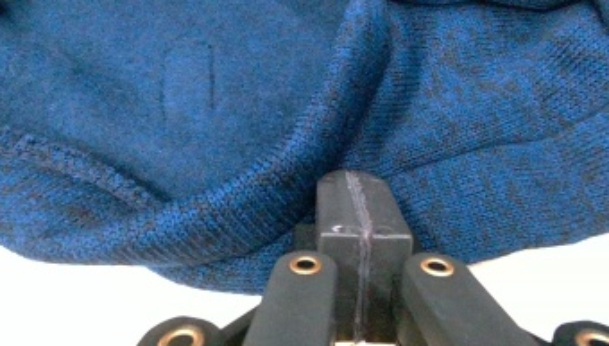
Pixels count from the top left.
- the spot at pixel [201, 74] distance to camera: 13cm
- the spot at pixel [583, 171]/the garment at [197, 92] closer to camera: the spot at pixel [583, 171]
- distance camera to the spot at pixel [507, 33]: 12cm
- the spot at pixel [489, 169] distance from the garment at [197, 92]: 9cm
